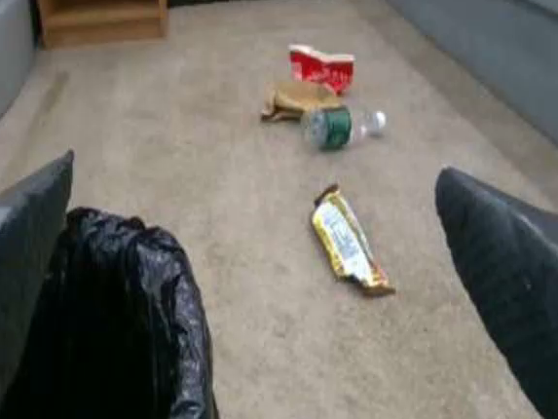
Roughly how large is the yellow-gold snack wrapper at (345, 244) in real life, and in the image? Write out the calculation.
Real size ≈ 16.6 cm
Edges: (319, 196), (372, 295)
Size in the image = √((372 - 319)² + (295 - 196)²) = 112 px
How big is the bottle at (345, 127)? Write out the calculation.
Real size ≈ 17.4 cm
Edges: (304, 132), (385, 123)
Size in the image = √((385 - 304)² + (132 - 123)²) = 81 px
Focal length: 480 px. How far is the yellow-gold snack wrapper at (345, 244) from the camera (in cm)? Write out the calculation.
Depth = focal length · real size / size in the image = 480 · 16.6 / 112 = 71.1 cm
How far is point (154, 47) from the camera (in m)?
1.49
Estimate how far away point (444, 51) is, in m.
1.32
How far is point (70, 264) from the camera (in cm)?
30.9
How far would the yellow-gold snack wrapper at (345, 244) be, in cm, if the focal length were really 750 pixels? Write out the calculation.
Depth = focal length · real size / size in the image = 750 · 16.6 / 112 = 111.2 cm
